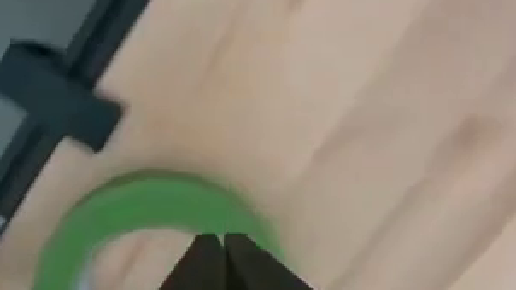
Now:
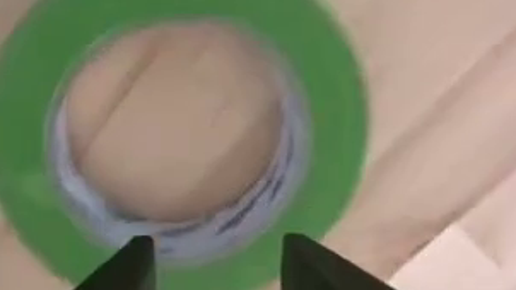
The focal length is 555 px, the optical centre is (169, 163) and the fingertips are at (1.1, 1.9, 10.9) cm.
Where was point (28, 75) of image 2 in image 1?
[57, 269]
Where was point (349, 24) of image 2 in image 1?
[274, 214]
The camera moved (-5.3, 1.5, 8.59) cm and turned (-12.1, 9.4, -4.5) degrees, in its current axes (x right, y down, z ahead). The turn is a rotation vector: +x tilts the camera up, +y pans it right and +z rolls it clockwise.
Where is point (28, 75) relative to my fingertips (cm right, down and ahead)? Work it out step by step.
Same point in image 1: (57, 269)
Lens distortion: small
Corrected for the turn = (57, 269) rotated by (12.1, -9.4, 4.5) degrees = (-43, 140)
Shift in x = -43 − 28 = -71 px
Pixels from centre = -43 − 169 = -212 px
Depth = (focal length × move right − pixels from centre × move ahead) ÷ shift = (555 × (-5.3) − (-212) × 8.59) ÷ (-71) = (-2941.5 − (-1821.08)) ÷ (-71) = -1120.42 ÷ (-71) = 15.8 cm
Right of the camera = (x − centre x) × depth ÷ focal length = (28 − 169) × 15.8 ÷ 555 = -4.0 cm
Down from the camera = (y − centre y) × depth ÷ focal length = (75 − 163) × 15.8 ÷ 555 = -2.5 cm
From the fingertips = (right, down, depth) − fingertips = (-4.0, -2.5, 15.8) − (1.1, 1.9, 10.9) = (-5.1, -4.4, 4.9) cm
Between the fingers? no
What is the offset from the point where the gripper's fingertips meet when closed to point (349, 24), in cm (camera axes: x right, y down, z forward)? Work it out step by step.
Same point in image 1: (274, 214)
Lens distortion: small
Corrected for the turn = (274, 214) rotated by (12.1, -9.4, 4.5) degrees = (182, 101)
Shift in x = 182 − 349 = -167 px
Pixels from centre = 182 − 169 = 13 px
Depth = (focal length × move right − pixels from centre × move ahead) ÷ shift = (555 × (-5.3) − 13 × 8.59) ÷ (-167) = (-2941.5 − 111.67) ÷ (-167) = -3053.17 ÷ (-167) = 18.3 cm
Right of the camera = (x − centre x) × depth ÷ focal length = (349 − 169) × 18.3 ÷ 555 = 5.9 cm
Down from the camera = (y − centre y) × depth ÷ focal length = (24 − 163) × 18.3 ÷ 555 = -4.6 cm
From the fingertips = (right, down, depth) − fingertips = (5.9, -4.6, 18.3) − (1.1, 1.9, 10.9) = (4.8, -6.5, 7.4) cm
Between the fingers? no
